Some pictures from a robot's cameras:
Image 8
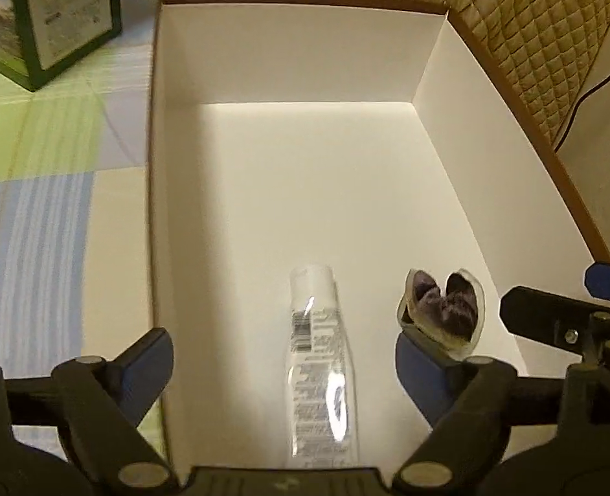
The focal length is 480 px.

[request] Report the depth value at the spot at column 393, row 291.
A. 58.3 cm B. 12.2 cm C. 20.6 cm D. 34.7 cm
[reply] D. 34.7 cm
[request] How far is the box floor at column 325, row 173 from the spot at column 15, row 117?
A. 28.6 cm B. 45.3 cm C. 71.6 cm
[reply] A. 28.6 cm
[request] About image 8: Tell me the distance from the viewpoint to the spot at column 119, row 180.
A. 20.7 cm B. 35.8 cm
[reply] B. 35.8 cm
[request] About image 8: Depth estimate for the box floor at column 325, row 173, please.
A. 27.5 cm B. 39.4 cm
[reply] B. 39.4 cm
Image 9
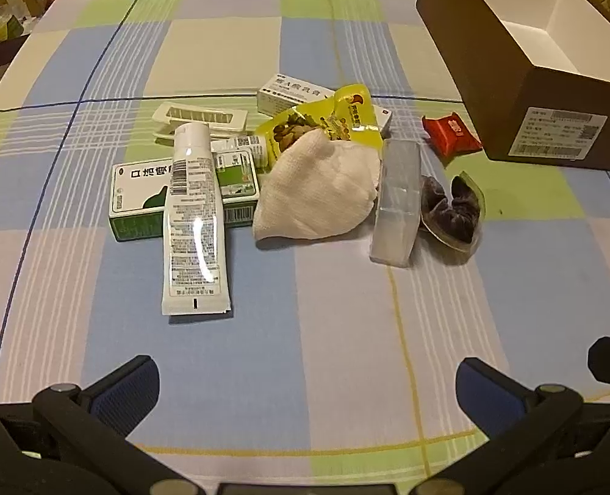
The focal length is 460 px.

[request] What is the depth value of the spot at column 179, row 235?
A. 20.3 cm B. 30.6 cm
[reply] B. 30.6 cm
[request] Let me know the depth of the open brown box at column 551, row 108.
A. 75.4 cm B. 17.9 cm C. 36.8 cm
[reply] C. 36.8 cm
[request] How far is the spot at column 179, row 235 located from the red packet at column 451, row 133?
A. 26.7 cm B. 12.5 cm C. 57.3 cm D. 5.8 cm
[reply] A. 26.7 cm
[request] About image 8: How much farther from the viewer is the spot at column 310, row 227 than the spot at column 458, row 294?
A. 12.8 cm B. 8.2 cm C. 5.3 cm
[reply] C. 5.3 cm
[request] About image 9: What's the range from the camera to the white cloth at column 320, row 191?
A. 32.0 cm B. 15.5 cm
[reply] A. 32.0 cm
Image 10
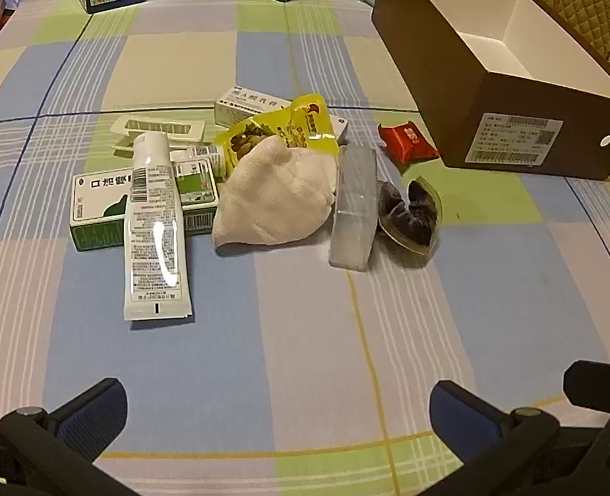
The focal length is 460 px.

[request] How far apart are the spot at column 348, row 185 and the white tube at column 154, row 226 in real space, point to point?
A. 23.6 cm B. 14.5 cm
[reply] B. 14.5 cm
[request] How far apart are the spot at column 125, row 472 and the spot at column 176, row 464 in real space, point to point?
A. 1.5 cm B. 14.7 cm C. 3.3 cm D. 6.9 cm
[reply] C. 3.3 cm
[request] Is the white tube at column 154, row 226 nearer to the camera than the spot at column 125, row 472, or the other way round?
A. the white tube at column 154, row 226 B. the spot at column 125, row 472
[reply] B. the spot at column 125, row 472
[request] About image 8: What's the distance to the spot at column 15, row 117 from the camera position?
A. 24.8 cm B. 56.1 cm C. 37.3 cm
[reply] C. 37.3 cm
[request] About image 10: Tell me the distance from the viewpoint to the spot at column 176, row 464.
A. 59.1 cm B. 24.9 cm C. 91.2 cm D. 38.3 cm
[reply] B. 24.9 cm
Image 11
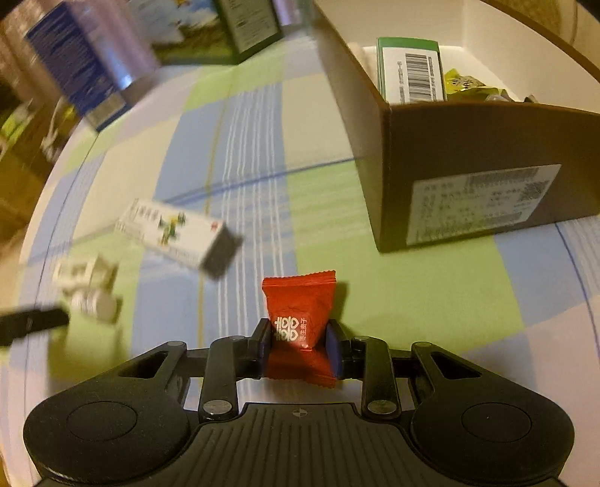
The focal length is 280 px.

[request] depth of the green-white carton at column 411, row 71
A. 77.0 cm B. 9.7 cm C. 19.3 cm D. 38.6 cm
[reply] B. 9.7 cm
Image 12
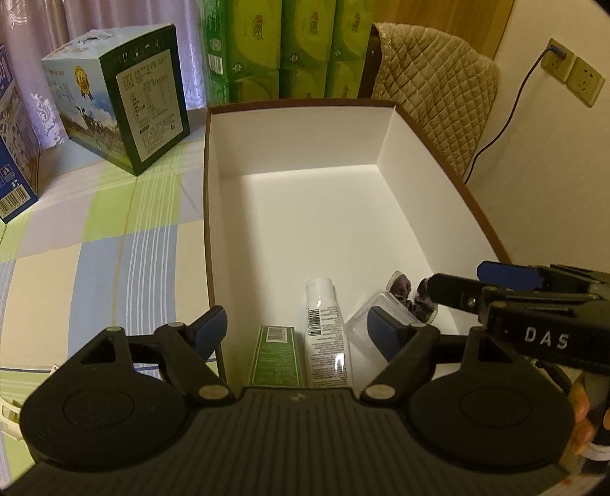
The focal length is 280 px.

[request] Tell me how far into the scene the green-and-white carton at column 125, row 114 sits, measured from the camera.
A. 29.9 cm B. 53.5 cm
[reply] A. 29.9 cm
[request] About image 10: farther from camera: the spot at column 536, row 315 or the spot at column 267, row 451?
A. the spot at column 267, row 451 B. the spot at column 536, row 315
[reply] B. the spot at column 536, row 315
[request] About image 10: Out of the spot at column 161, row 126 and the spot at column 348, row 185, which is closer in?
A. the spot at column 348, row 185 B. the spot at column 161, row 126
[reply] A. the spot at column 348, row 185
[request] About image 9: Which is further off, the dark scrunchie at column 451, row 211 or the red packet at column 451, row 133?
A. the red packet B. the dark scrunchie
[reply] A. the red packet
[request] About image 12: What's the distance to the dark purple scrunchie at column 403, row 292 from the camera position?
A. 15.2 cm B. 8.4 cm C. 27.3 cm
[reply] C. 27.3 cm
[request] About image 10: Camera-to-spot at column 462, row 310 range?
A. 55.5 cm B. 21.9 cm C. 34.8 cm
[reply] C. 34.8 cm
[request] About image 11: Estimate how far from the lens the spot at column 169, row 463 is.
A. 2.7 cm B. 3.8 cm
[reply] B. 3.8 cm
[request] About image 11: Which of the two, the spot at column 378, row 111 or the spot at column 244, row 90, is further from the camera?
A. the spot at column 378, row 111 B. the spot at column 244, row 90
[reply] B. the spot at column 244, row 90
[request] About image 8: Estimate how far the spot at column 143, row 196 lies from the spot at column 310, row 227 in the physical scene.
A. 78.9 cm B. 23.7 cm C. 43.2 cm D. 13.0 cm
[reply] D. 13.0 cm
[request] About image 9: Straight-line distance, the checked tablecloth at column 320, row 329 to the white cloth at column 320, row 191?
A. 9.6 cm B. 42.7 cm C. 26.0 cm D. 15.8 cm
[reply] A. 9.6 cm
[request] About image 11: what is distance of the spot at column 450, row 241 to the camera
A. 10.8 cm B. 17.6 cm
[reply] B. 17.6 cm
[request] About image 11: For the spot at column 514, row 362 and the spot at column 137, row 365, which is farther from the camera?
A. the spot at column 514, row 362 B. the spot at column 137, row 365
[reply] A. the spot at column 514, row 362
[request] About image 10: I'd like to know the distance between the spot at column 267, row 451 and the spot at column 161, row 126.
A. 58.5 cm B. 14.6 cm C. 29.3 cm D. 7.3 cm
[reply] C. 29.3 cm
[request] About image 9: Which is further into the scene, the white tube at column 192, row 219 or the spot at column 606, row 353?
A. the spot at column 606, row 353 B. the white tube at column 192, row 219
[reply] B. the white tube at column 192, row 219
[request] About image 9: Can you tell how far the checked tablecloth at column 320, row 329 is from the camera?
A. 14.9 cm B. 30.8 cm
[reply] B. 30.8 cm
